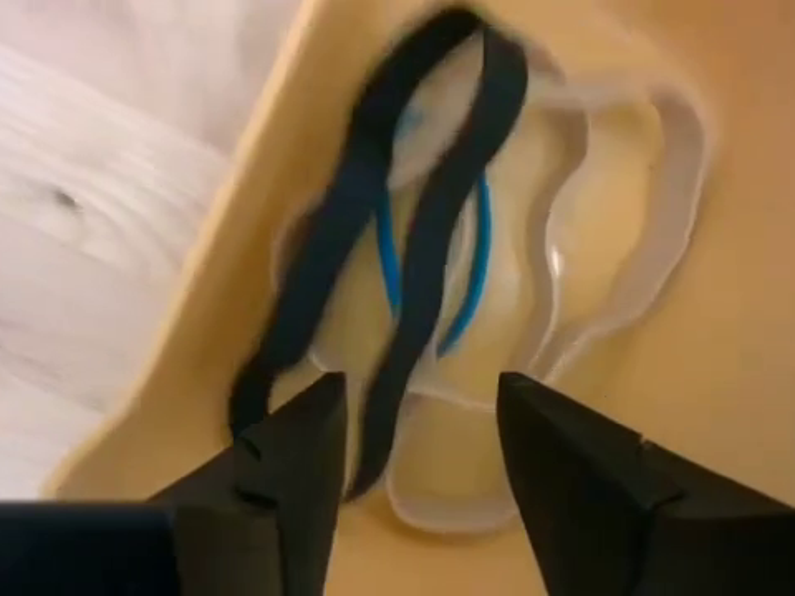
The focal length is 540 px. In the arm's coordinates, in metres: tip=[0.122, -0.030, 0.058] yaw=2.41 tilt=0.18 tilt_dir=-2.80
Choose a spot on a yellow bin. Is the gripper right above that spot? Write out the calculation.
Yellow bin: pixel (751, 370)
Where the gripper would land: (386, 322)
Gap right in the image ~ 0.089 m
Gap up in the image ~ -0.003 m
Image right, in the arm's axes = (cos(yaw), sin(yaw)) = (cos(2.41), sin(2.41)) = (-0.744, 0.668)
Image up, in the arm's axes = (-sin(yaw), cos(yaw)) = (-0.668, -0.744)
Move = gap right * image right + gap up * image up = 0.089 * (-0.744, 0.668) + (-0.003) * (-0.668, -0.744) = (-0.064, 0.062) m
Target = tip + move = (0.122, -0.030) + (-0.064, 0.062) = (0.058, 0.032) m
Length of the move = sqrt((-0.064)**2 + 0.062**2) = 0.089 m
Lined up (within 0.02 m)? 0.089 >= 0.02, so no
